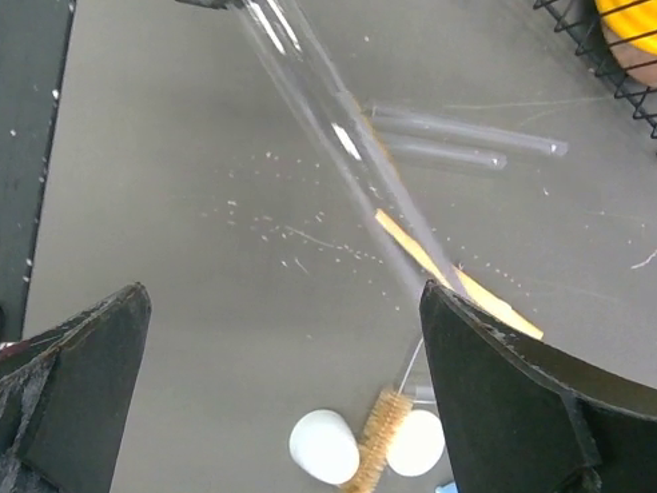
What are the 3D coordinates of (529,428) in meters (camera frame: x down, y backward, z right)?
(0.029, -0.086, 0.032)

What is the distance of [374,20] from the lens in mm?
372

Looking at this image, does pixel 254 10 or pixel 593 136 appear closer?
pixel 254 10

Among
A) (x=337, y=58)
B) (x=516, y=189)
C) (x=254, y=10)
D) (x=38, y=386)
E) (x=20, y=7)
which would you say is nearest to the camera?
(x=38, y=386)

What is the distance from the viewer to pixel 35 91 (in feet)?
0.964

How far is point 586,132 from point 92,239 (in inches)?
15.80

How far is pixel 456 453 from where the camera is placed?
123 millimetres

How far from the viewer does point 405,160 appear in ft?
1.283

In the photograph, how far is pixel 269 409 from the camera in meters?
0.369

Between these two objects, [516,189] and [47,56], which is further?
[516,189]

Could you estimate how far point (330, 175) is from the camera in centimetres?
37.0

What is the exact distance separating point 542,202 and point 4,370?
1.410 feet

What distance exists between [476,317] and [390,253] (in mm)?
275

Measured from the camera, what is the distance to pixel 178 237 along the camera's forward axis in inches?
13.18

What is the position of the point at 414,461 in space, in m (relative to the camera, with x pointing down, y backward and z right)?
(0.164, -0.408, 0.065)

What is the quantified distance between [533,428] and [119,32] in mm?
320

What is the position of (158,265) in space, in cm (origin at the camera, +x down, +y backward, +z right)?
(1.2, -33.2, -11.0)

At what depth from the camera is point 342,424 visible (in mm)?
378

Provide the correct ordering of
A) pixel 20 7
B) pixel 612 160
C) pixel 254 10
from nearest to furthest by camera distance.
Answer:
1. pixel 254 10
2. pixel 20 7
3. pixel 612 160

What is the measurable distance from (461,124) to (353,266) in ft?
0.457

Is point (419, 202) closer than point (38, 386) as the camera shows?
No

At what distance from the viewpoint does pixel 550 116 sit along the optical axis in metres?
0.438

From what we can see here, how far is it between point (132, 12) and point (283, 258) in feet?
0.607
